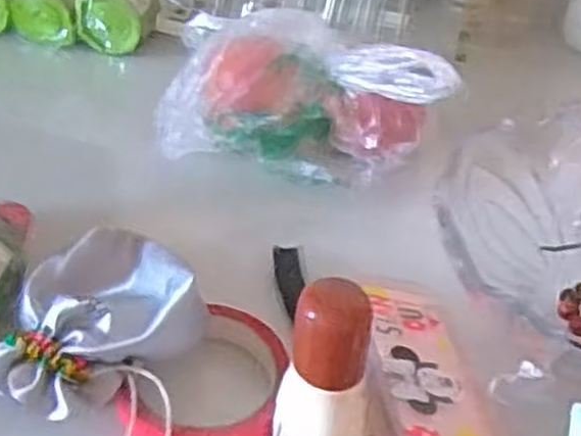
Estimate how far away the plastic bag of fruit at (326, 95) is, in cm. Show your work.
Edges: (186, 35), (461, 80)
True size ≈ 21.2 cm
Apparent size = √((461 − 186)² + (80 − 35)²) = 279 px
Focal length ≈ 790 px
Depth = focal length × true size ÷ apparent size = 790 × 21.2 ÷ 279 = 60.0 cm
